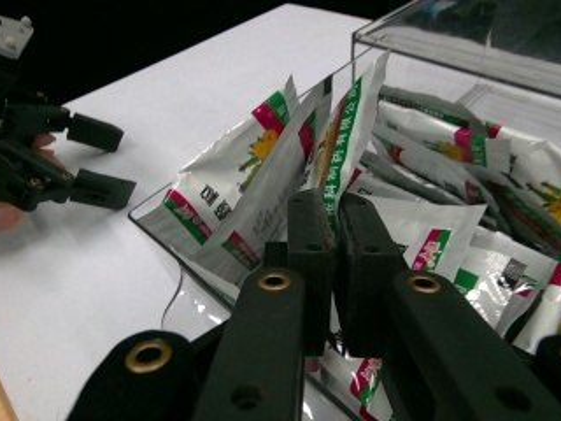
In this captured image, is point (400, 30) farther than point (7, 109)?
No

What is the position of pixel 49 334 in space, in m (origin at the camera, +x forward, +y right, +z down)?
(0.220, -0.131, 0.070)

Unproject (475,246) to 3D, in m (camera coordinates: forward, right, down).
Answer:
(0.121, 0.063, 0.012)

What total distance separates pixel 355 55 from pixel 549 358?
0.575ft

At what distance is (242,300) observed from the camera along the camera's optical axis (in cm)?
6.8

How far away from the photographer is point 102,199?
10.69 inches

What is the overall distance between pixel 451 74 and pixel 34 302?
10.44 inches

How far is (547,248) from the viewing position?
0.509ft

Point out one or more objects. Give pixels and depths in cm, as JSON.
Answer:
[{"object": "sachet", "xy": [337, 149], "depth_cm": 11.5}]

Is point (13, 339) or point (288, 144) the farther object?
point (13, 339)

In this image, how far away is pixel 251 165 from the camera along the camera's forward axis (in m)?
0.155

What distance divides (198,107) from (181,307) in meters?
0.225

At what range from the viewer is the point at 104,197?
27.2 cm

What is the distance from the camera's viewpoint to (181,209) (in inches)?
5.47

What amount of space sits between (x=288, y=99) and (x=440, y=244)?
0.079 meters

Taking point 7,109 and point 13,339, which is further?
point 7,109

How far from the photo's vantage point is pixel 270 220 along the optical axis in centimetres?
15.8

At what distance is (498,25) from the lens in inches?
12.00
